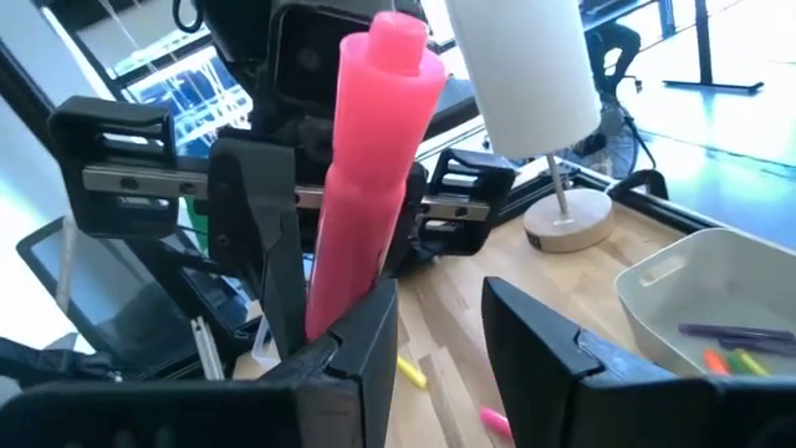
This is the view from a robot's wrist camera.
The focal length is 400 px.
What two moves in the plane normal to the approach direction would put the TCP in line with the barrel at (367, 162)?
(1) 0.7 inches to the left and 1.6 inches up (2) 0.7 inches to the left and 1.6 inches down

(1) 0.7 inches to the left and 1.6 inches up

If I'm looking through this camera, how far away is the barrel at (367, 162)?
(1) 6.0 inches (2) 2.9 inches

(2) 2.9 inches

